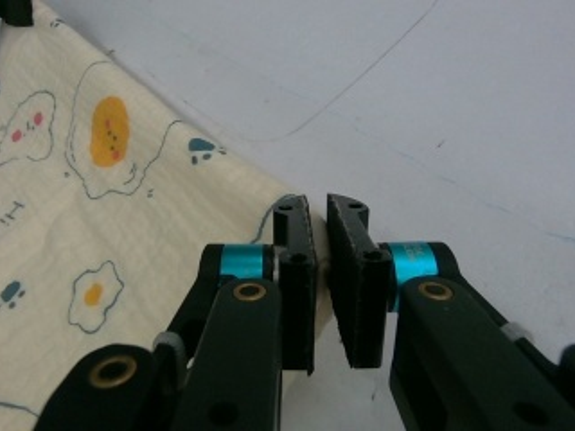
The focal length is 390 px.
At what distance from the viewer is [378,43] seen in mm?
199

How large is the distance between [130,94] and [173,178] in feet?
0.200

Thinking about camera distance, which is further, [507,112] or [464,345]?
[507,112]

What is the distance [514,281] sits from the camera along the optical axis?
12.8cm

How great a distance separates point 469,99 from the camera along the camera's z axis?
168 millimetres

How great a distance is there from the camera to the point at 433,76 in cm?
18.0

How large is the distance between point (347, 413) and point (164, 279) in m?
0.085

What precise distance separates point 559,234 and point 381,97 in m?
0.091

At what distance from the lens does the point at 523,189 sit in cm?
14.3

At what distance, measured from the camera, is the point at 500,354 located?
5.5 cm

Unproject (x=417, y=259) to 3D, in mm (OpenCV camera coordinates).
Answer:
(27, 9, 81)

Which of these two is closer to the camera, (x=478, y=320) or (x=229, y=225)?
(x=478, y=320)

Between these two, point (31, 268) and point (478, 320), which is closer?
point (478, 320)

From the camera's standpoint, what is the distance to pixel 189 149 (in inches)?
6.67

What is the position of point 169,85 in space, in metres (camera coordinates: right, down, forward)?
(-0.069, -0.076, 0.224)

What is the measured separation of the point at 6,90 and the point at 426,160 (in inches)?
10.88

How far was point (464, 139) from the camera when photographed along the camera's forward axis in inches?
6.27
